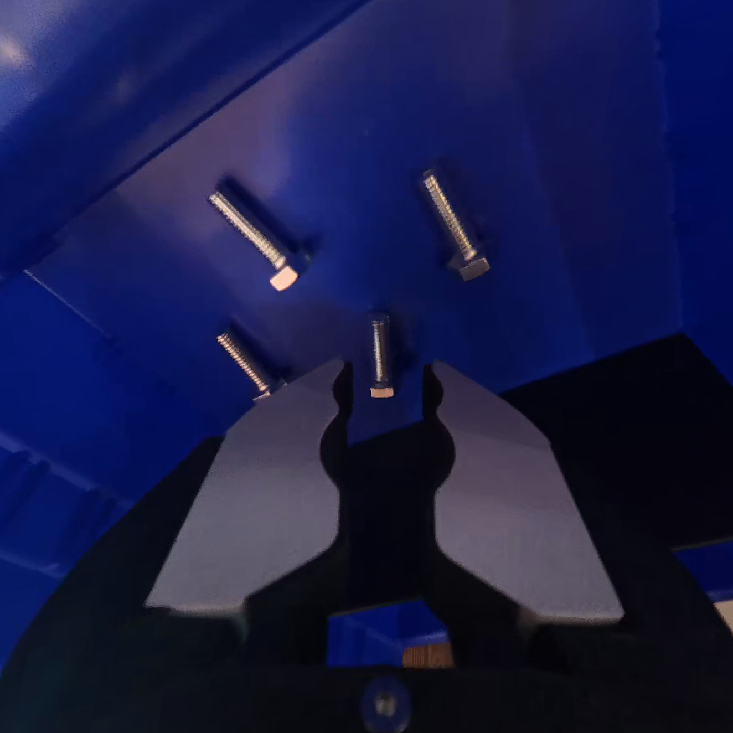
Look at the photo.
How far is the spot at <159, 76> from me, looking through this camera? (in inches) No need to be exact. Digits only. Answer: 2
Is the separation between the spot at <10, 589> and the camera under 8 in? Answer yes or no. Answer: yes
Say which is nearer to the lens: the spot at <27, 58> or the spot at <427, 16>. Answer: spot at <27, 58>
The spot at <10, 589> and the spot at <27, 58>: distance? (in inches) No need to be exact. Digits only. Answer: 5
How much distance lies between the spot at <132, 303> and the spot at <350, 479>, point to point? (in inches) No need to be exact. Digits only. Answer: 4
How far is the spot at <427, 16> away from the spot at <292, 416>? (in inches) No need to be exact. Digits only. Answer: 4
